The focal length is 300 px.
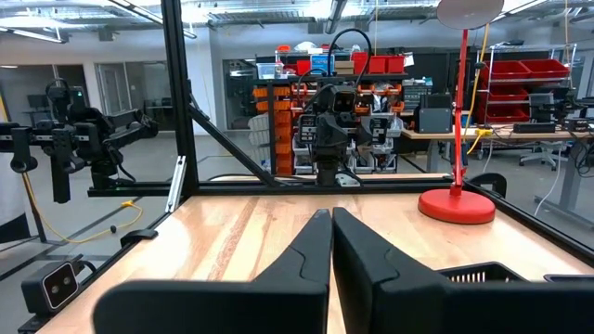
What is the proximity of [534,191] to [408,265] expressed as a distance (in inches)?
146.77

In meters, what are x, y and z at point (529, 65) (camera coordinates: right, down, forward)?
(3.373, -1.504, 4.332)

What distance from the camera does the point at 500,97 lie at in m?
4.272

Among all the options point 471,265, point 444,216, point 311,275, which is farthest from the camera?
point 444,216

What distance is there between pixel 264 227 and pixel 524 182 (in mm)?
3699

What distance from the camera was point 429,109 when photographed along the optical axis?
89.25 inches

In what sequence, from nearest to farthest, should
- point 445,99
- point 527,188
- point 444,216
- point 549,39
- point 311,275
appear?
1. point 311,275
2. point 444,216
3. point 445,99
4. point 527,188
5. point 549,39

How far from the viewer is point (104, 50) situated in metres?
5.105

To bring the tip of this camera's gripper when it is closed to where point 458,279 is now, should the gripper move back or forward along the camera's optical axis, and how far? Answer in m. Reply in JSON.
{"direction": "forward", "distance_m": 0.227}

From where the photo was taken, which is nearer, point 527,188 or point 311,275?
point 311,275

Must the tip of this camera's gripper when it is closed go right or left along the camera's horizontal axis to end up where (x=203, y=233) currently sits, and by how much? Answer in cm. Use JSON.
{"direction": "left", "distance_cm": 19.1}

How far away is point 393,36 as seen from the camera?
4848 millimetres

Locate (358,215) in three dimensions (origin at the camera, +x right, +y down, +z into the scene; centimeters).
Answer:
(12.7, 10.0, 63.4)

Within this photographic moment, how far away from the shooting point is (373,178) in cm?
83.7

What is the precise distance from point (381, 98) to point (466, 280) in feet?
6.742

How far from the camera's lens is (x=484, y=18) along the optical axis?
625 mm

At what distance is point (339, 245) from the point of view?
3.38 inches

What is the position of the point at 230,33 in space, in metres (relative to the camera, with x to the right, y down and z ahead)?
(-1.159, -2.299, 5.101)

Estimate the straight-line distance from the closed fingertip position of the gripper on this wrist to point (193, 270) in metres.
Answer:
0.401

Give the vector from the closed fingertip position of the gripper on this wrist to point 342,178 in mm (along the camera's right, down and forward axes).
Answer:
(108, 9, 708)

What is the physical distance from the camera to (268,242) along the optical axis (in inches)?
20.84

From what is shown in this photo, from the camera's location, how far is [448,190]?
0.686 meters

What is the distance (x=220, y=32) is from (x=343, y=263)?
569.6cm

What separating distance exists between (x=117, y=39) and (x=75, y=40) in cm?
70.1

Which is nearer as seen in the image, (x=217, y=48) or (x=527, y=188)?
(x=527, y=188)
